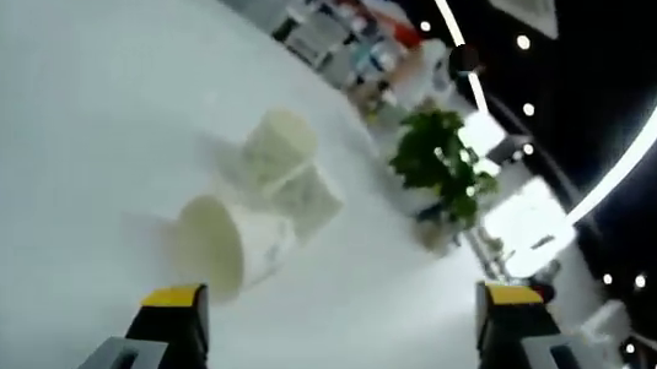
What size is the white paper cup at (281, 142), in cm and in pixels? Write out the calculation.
Physical span ≈ 8.8 cm
Opposite edges: (245, 171), (306, 124)
Span in pixels = √((306 - 245)² + (171 - 124)²) = 77 px
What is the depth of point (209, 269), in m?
0.153
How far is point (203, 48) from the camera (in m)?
0.402
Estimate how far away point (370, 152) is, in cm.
89.8
